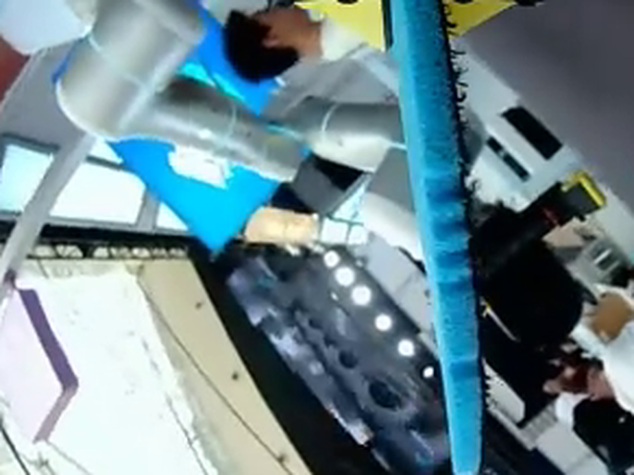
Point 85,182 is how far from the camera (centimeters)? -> About 343 cm
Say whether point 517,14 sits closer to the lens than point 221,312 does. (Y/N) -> Y
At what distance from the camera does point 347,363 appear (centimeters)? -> About 665 cm
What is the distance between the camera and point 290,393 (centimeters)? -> About 644 cm
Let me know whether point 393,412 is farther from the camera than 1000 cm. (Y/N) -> N
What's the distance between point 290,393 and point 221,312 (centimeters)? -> About 155 cm
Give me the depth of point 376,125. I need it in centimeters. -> About 61 cm
